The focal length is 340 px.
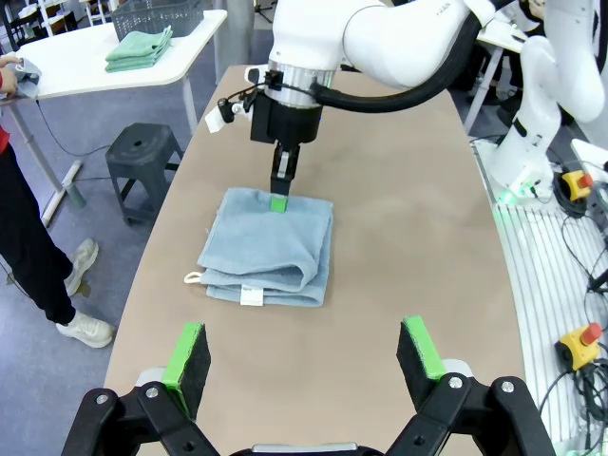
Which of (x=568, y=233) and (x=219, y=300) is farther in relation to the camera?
(x=568, y=233)

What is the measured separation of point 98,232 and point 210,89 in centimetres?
131.0

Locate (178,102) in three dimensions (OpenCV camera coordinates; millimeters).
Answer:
(-876, -939, 2216)

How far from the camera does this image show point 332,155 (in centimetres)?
64.9

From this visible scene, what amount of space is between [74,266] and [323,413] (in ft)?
4.751

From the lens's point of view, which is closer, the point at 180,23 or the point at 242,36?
the point at 180,23

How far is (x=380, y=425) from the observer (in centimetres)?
38.1

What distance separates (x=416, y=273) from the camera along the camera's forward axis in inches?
20.02

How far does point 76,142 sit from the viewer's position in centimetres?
196.8

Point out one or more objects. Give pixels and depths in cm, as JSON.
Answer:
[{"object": "basket", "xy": [162, 14], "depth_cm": 90.6}, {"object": "white tag", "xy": [252, 297], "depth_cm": 47.4}]

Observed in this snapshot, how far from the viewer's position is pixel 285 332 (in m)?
0.450

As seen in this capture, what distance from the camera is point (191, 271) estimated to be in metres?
0.497

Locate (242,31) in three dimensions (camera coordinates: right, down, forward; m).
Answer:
(-0.368, -1.266, 1.875)

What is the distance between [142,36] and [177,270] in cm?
83.9

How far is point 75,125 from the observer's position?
2071mm

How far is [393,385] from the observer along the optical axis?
411 mm

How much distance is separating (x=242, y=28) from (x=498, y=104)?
2.063 m

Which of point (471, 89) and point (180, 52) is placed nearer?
point (180, 52)
